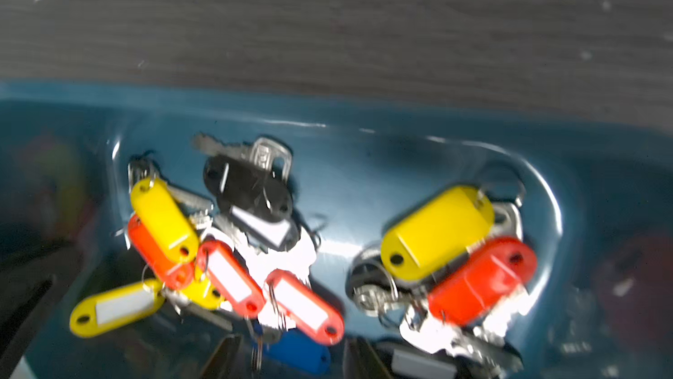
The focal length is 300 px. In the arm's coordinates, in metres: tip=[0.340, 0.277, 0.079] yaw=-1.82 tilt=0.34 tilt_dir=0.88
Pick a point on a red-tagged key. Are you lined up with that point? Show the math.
Red-tagged key: at (500, 266)
Where the gripper would land: (341, 248)
Error right in the image ≈ 0.066 m
Error up in the image ≈ 0.007 m, ignoring height (the point only appears below the landing spot because of the viewpoint)
Image right, in the arm's axes = (cos(yaw), sin(yaw)) = (cos(-1.82), sin(-1.82)) = (-0.247, -0.969)
Image up, in the arm's axes = (-sin(yaw), cos(yaw)) = (0.969, -0.247)
Move = error right × image right + error up × image up = 0.066 × (-0.247, -0.969) + 0.007 × (0.969, -0.247) = (-0.010, -0.066) m
New position = tip + move = (0.340, 0.277) + (-0.010, -0.066) = (0.330, 0.211) m
Distance to move = √((-0.010)² + (-0.066)²) = 0.067 m
Lined up (within 0.02 m)? 0.067 ≥ 0.02, so no
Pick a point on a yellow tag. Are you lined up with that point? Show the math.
Yellow tag: at (434, 234)
Where the gripper would land: (341, 248)
Error right in the image ≈ 0.039 m
Error up in the image ≈ 0.017 m
Image right, in the arm's axes = (cos(yaw), sin(yaw)) = (cos(-1.82), sin(-1.82)) = (-0.247, -0.969)
Image up, in the arm's axes = (-sin(yaw), cos(yaw)) = (0.969, -0.247)
Move = error right × image right + error up × image up = 0.039 × (-0.247, -0.969) + 0.017 × (0.969, -0.247) = (0.007, -0.042) m
New position = tip + move = (0.340, 0.277) + (0.007, -0.042) = (0.347, 0.235) m
Distance to move = √(0.007² + (-0.042)²) = 0.043 m
Lined up (within 0.02 m)? 0.043 ≥ 0.02, so no
